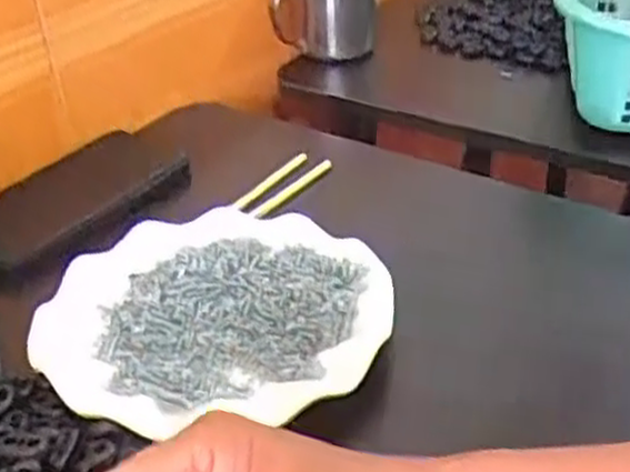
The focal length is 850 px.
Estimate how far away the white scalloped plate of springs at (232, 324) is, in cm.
47.1
